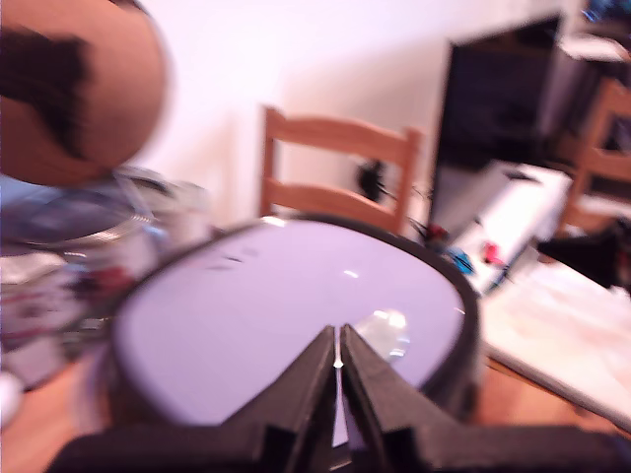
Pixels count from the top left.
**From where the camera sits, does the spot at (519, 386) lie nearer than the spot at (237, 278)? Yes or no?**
No

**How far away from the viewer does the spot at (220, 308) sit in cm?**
The camera is 30.4 centimeters from the spot at (220, 308).

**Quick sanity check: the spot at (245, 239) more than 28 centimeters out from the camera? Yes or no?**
Yes

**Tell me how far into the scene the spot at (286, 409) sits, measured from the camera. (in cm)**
I'd estimate 8.5 centimeters.

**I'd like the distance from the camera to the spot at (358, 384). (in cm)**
9.5 centimeters from the camera.

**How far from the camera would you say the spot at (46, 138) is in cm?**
About 43.1 centimeters from the camera.

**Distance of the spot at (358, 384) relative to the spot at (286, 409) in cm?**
The distance is about 1.8 centimeters.

